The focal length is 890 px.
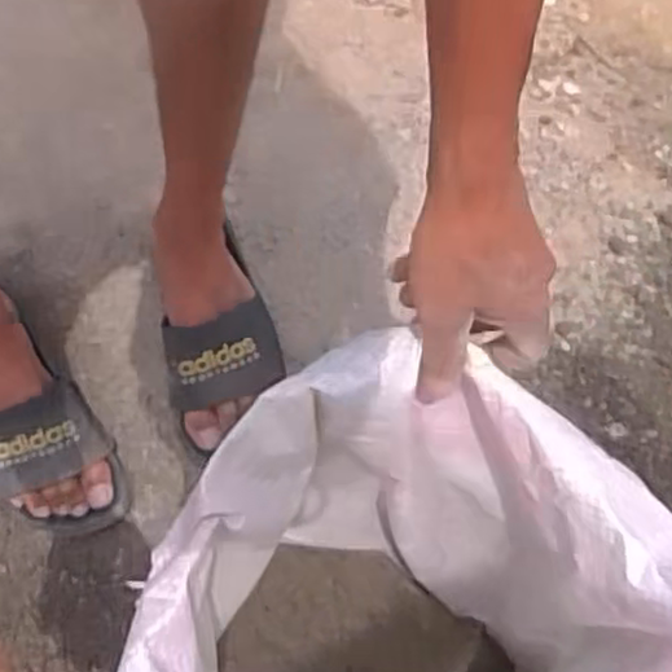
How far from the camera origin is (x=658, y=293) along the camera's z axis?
37.32 inches

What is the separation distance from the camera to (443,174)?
39.2cm

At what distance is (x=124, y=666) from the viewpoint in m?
0.417

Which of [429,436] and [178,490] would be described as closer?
[429,436]

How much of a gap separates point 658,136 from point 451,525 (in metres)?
0.693

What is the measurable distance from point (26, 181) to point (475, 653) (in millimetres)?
579

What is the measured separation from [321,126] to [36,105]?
11.30 inches

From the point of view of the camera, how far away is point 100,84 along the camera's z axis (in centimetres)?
91.3

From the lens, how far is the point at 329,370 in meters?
0.462

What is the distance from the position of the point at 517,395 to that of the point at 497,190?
114 millimetres

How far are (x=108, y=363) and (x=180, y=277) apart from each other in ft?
0.462

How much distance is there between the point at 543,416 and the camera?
0.462 m

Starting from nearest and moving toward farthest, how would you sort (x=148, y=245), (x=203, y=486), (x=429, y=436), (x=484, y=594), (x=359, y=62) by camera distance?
1. (x=203, y=486)
2. (x=429, y=436)
3. (x=484, y=594)
4. (x=148, y=245)
5. (x=359, y=62)

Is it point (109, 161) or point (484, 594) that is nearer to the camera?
point (484, 594)

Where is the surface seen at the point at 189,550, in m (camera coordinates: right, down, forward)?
(-0.074, 0.108, 0.446)

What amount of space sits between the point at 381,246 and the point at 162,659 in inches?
21.15

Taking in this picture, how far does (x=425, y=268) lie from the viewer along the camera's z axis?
0.420 meters

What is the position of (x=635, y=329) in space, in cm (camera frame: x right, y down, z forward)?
(30.4, -0.6, 92.1)

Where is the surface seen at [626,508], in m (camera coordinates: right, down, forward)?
(0.145, 0.086, 0.449)

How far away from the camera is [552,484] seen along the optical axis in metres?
0.458

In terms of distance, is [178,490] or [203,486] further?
[178,490]

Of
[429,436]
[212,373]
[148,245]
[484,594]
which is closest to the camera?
[429,436]

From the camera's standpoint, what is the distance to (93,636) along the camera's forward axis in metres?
0.716
